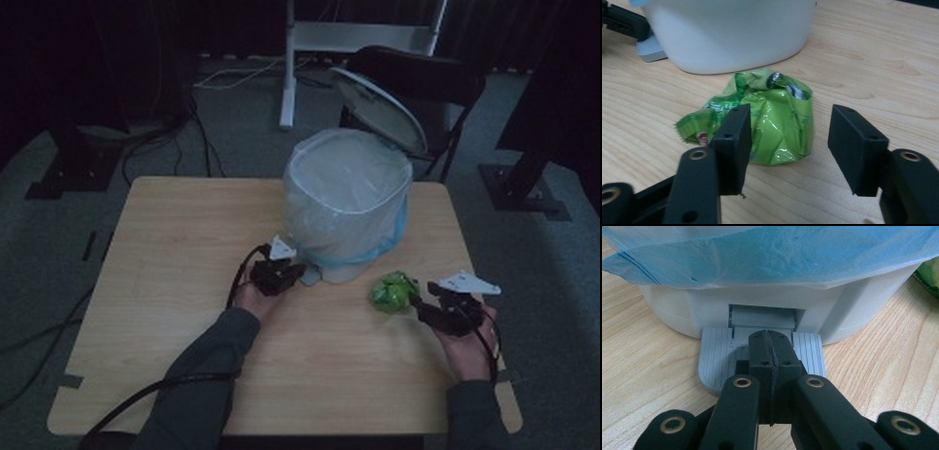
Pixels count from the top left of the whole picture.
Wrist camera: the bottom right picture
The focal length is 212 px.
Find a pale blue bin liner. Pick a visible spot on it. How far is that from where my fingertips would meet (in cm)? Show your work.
Where the fingertips would meet: at (765, 346), depth ≈ 11.2 cm
Pale blue bin liner: at (774, 255), depth ≈ 6.8 cm
Forward = object depth − fingertip depth = 6.8 − 11.2 = -4.4 cm
Right of the fingertips ≈ -0.1 cm
Down from the fingertips ≈ -3.0 cm
Total distance = √(forward² + right² + down²) = √((-4.4)² + (-0.1)² + (-3.0)²) = 5.3 cm
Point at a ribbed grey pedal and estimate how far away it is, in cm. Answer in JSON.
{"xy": [717, 362], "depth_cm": 11.1}
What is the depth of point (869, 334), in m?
0.147
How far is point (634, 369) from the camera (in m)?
0.119
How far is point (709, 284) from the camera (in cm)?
8.6
